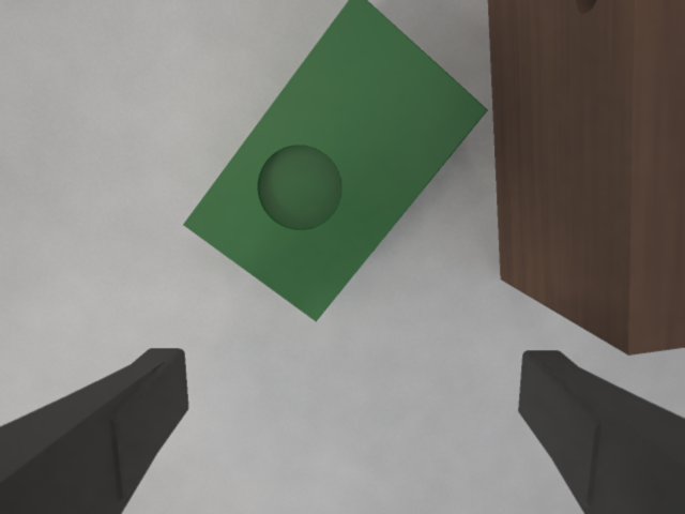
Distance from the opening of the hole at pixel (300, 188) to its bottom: 0.4 cm
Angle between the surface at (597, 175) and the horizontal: 90 deg
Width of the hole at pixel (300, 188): 2.4 cm
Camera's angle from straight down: 12 deg
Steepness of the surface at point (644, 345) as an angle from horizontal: 0 deg
